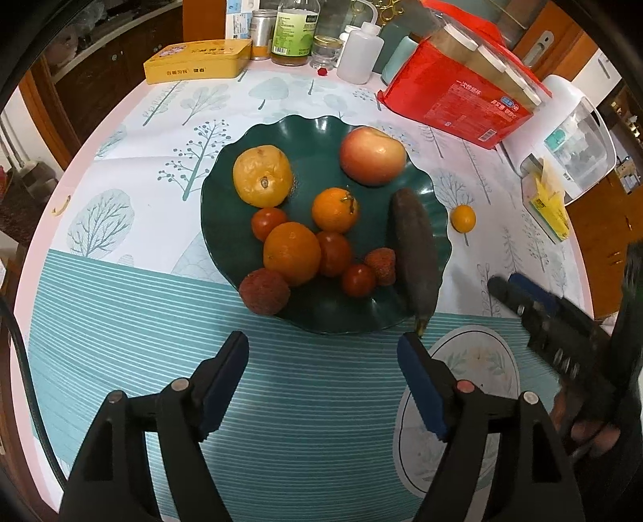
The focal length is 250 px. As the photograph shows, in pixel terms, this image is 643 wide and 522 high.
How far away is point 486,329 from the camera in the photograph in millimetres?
239

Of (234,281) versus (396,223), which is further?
(396,223)

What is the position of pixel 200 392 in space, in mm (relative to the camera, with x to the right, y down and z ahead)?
(-41, 42, 71)

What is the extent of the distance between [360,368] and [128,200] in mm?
283

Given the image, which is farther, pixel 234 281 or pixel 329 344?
pixel 329 344

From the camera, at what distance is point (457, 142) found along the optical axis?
36.7 centimetres

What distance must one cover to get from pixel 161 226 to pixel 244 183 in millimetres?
94

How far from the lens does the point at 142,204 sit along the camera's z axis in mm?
197

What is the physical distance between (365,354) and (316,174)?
184 mm

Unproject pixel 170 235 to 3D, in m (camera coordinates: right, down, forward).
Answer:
(-0.137, -0.033, 0.195)

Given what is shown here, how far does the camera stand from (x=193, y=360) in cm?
16.7

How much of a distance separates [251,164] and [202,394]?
0.166 metres

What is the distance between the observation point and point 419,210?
0.202 meters

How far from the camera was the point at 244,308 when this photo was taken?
0.191 meters

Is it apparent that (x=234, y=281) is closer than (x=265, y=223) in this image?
Yes

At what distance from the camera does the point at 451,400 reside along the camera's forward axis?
0.222ft

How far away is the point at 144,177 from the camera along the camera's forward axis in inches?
8.15

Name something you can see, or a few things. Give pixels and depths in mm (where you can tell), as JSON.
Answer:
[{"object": "white appliance", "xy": [570, 133]}, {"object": "dark overripe banana", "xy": [414, 252], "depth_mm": 179}, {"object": "dark green scalloped plate", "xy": [434, 188]}, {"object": "yellow tin", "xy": [197, 60]}, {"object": "yellow citrus", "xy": [263, 175], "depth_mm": 182}, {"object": "apple", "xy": [371, 154], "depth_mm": 208}]
